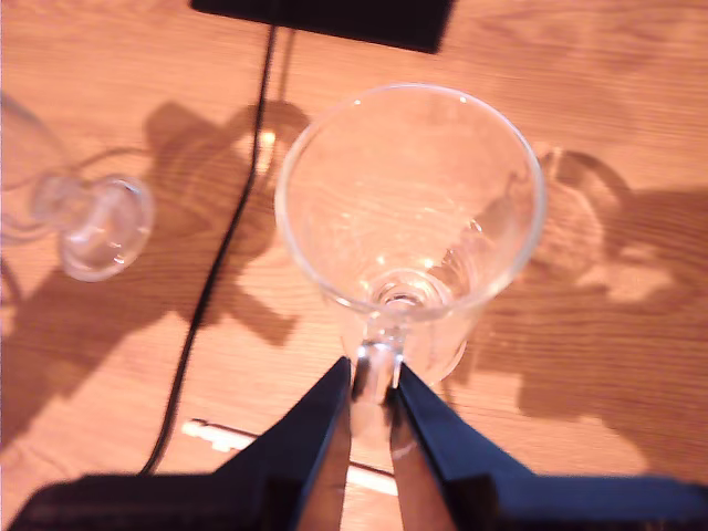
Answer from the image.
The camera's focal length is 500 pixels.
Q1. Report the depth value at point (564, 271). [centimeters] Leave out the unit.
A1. 27

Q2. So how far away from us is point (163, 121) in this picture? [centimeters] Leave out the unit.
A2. 35

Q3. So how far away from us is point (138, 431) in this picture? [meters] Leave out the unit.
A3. 0.31

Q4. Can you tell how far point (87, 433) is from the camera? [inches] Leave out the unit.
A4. 12

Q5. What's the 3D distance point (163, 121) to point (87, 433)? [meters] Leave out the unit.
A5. 0.21

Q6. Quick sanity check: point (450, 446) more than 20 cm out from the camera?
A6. No

